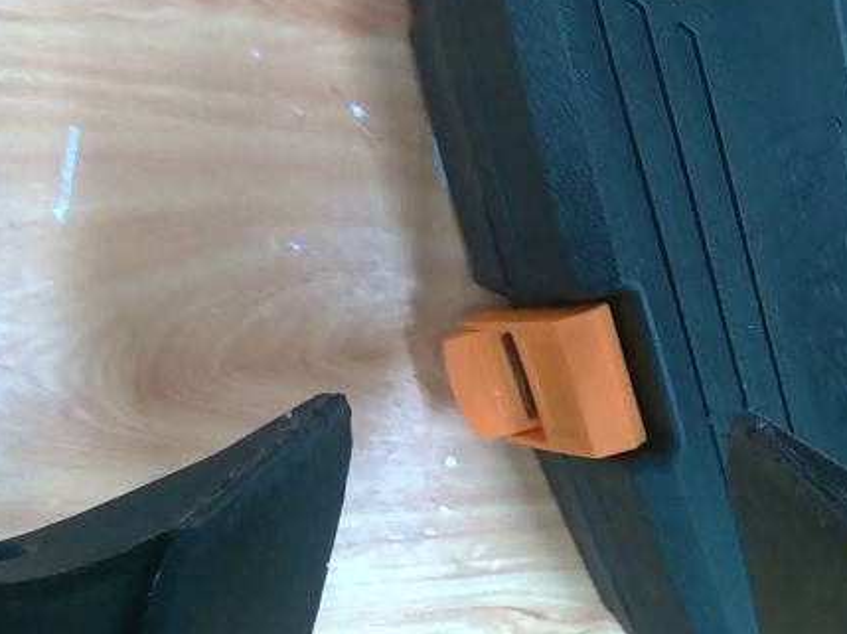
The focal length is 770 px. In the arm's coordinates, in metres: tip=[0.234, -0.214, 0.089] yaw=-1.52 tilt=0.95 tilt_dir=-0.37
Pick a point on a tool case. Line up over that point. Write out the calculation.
Tool case: pixel (688, 85)
Going straight down, the gripper lands at: (398, 382)
Offset right in the picture ~ 0.043 m
Offset up in the picture ~ 0.074 m
Picture right, in the arm's axes = (cos(yaw), sin(yaw)) = (cos(-1.52), sin(-1.52)) = (0.051, -0.999)
Picture up, in the arm's axes = (-sin(yaw), cos(yaw)) = (0.999, 0.051)
Move = offset right * picture right + offset up * picture up = 0.043 * (0.051, -0.999) + 0.074 * (0.999, 0.051) = (0.076, -0.039) m
Target = tip + move = (0.234, -0.214) + (0.076, -0.039) = (0.310, -0.253) m
Distance to move = sqrt(0.076**2 + (-0.039)**2) = 0.085 m
Lined up before moving (within 0.02 m)? 0.085 >= 0.02, so no
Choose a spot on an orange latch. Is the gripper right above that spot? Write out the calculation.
Orange latch: pixel (538, 376)
Going straight down, the gripper lands at: (398, 382)
Offset right in the picture ~ 0.019 m
Offset up in the picture ~ 0.006 m
Picture right, in the arm's axes = (cos(yaw), sin(yaw)) = (cos(-1.52), sin(-1.52)) = (0.051, -0.999)
Picture up, in the arm's axes = (-sin(yaw), cos(yaw)) = (0.999, 0.051)
Move = offset right * picture right + offset up * picture up = 0.019 * (0.051, -0.999) + 0.006 * (0.999, 0.051) = (0.007, -0.019) m
Target = tip + move = (0.234, -0.214) + (0.007, -0.019) = (0.241, -0.233) m
Distance to move = sqrt(0.007**2 + (-0.019)**2) = 0.02025 m
Lined up (within 0.02 m)? 0.02025 >= 0.02, so no
